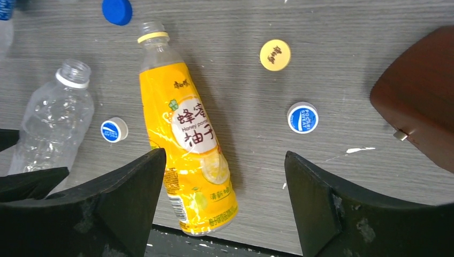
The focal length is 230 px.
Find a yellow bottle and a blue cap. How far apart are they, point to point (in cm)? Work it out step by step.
Yellow bottle: pixel (197, 183), depth ≈ 22.8 cm
Blue cap: pixel (115, 15), depth ≈ 24.7 cm
Gap in the image plane ≈ 19.8 cm
Depth gap = 24.7 − 22.8 = 1.9 cm
Total distance = √(gap in the image plane² + depth gap²) = √(19.8² + 1.9²) = 19.9 cm
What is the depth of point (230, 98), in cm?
25.5
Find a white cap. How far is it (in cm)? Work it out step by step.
Location: (114, 127)
Opposite edges: (102, 135), (126, 124)
Span in pixels = √((126 − 102)² + (135 − 124)²) = 26 px
True span ≈ 3.4 cm
Distance = focal length × true span / span in pixels = 230 × 3.4 / 26 = 30.1 cm
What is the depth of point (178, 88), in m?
0.219
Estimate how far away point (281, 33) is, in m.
0.224
